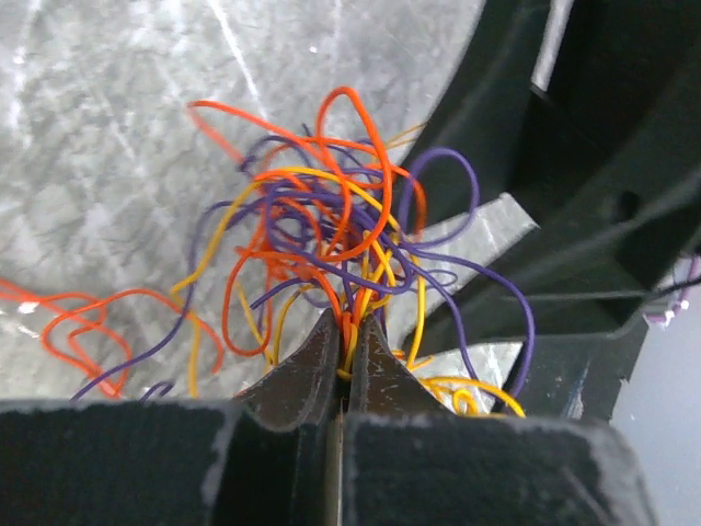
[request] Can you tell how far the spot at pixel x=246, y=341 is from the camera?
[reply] About 9.7 in.
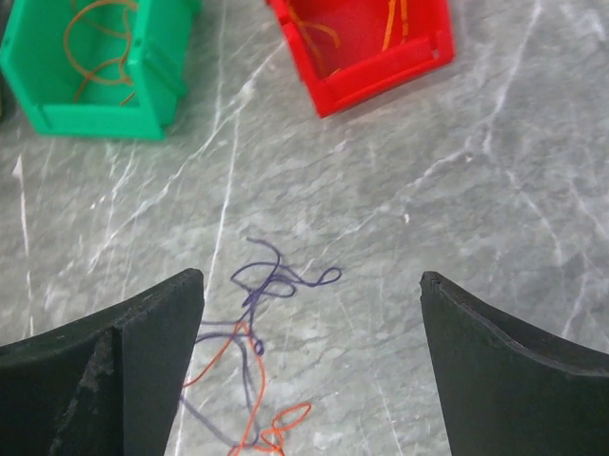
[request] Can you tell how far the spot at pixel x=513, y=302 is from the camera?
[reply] About 12.1 in.
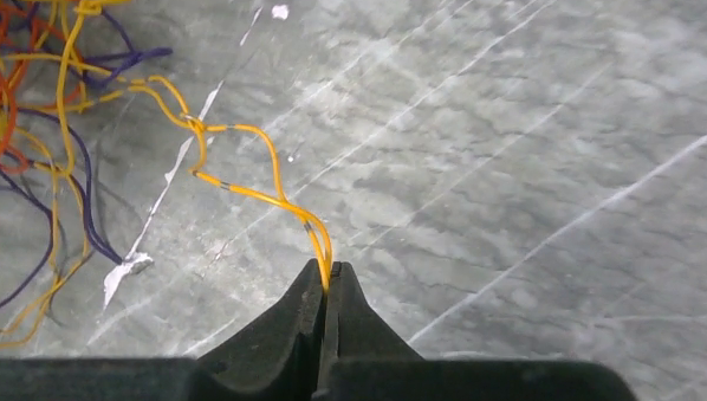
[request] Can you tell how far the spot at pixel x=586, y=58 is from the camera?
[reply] About 7.7 in.
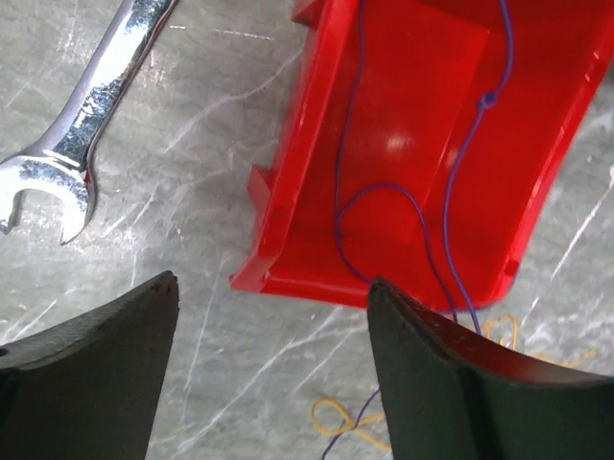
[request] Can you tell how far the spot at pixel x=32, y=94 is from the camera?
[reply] About 7.6 in.
